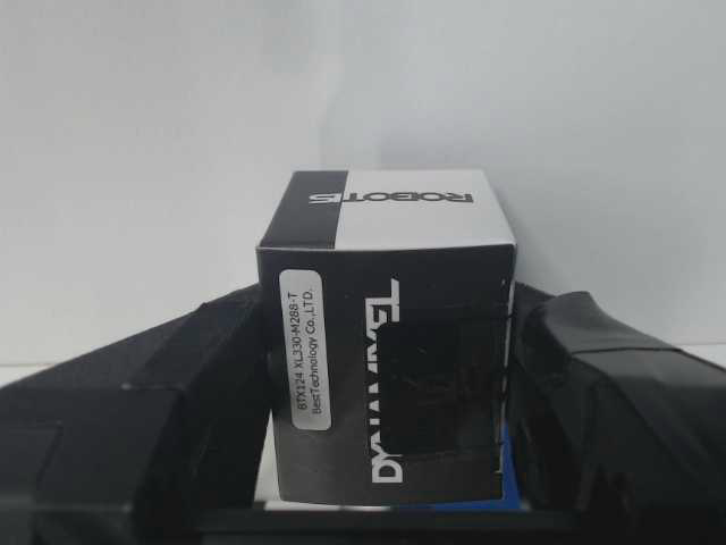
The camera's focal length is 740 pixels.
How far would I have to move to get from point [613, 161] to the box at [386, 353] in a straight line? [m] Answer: That's roughly 0.086 m.
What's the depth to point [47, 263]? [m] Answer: Close to 0.207 m.
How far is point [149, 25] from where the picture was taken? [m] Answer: Point [149, 25] sits about 0.177 m away.
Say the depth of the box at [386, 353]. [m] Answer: The box at [386, 353] sits about 0.136 m away.
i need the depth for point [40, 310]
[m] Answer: 0.213 m.
